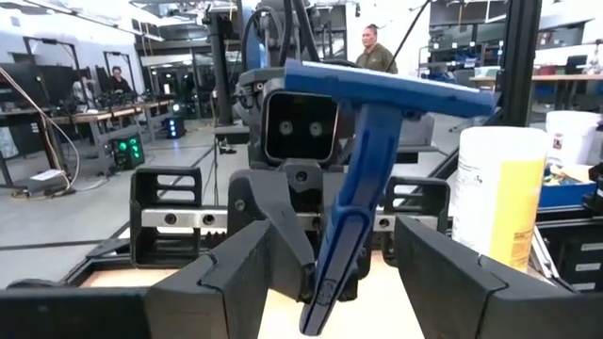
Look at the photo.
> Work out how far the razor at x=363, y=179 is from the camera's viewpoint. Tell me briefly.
Somewhere near 86 millimetres.
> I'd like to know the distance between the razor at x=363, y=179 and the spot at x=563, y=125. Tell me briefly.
The distance is about 3945 millimetres.
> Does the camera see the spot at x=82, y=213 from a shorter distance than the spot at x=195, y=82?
Yep
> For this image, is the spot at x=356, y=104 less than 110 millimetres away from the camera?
Yep
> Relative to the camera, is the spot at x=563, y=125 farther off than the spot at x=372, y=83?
Yep
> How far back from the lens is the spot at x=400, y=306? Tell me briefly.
I'd estimate 402 millimetres.
